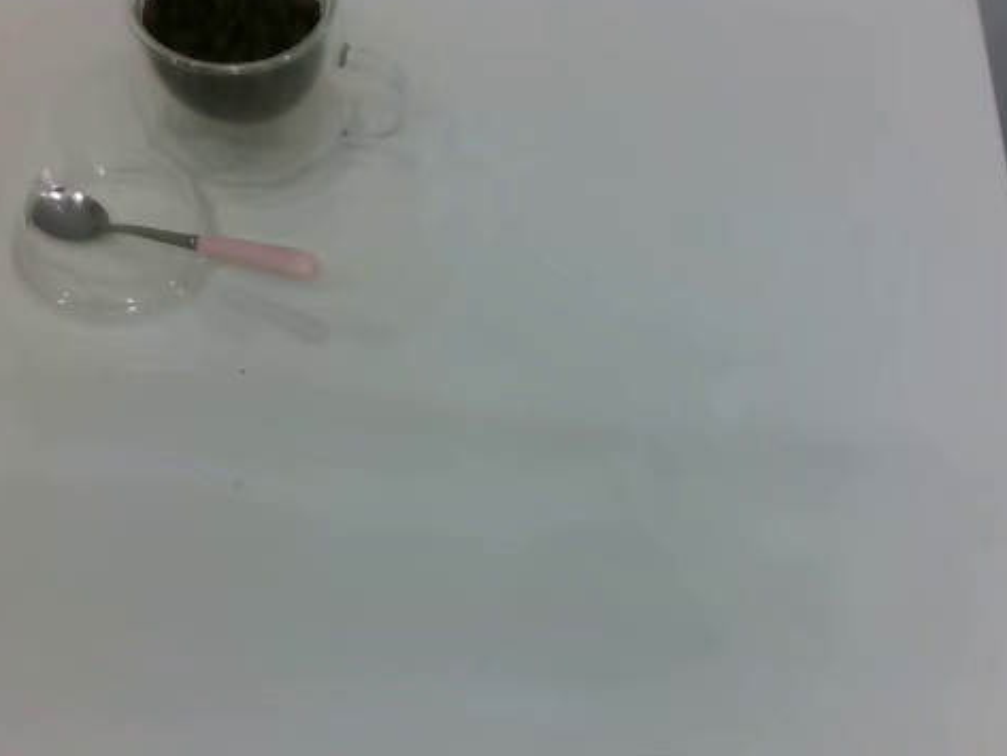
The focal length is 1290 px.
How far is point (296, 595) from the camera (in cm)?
49.4
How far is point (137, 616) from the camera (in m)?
0.486
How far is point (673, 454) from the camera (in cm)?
53.2
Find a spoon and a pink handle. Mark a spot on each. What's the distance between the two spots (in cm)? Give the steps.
Spoon: at (67, 214), depth ≈ 57.0 cm
Pink handle: at (275, 260), depth ≈ 56.2 cm
Difference across the image ≈ 9.4 cm
Depth difference = 57.0 - 56.2 = 0.8 cm
Distance = sqrt(difference across the image^2 + depth difference^2) = sqrt(9.4^2 + 0.8^2) = 9.4 cm
